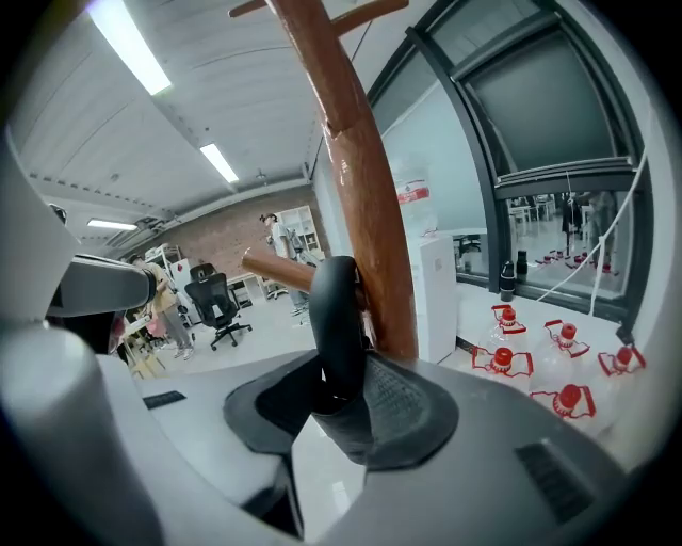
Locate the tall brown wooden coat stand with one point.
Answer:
[357,181]

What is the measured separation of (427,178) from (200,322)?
480.9cm

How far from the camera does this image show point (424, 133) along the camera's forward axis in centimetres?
105.8

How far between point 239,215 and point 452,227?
14.201ft

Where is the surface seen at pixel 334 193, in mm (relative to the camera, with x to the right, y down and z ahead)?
(-188, -1581, 3078)

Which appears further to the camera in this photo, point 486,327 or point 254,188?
point 254,188

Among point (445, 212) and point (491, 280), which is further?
point (445, 212)

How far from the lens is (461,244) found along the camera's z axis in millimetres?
1286

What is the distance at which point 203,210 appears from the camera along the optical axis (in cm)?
298.7

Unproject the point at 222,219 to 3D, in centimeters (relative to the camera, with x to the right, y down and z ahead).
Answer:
(-302.8, -129.8, 334.7)

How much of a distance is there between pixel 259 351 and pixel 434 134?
2.816 m

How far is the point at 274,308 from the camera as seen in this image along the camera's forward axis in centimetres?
299.5

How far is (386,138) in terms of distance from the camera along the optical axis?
4.900ft

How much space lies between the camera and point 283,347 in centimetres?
168.5

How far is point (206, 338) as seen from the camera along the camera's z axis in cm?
217.1

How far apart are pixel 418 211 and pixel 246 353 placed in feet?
7.374

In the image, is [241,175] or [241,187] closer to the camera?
[241,175]

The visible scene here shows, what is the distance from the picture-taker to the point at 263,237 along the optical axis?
3764 millimetres
